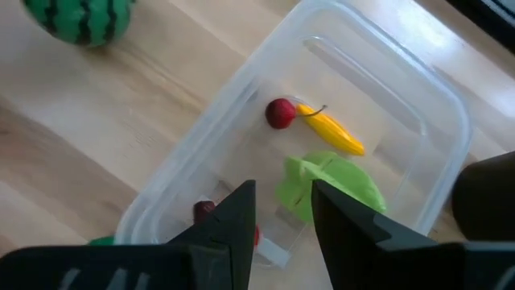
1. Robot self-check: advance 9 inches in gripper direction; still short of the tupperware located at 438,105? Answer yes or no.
no
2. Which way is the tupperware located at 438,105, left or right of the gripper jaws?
right
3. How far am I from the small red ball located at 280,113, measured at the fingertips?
about 3.8 inches
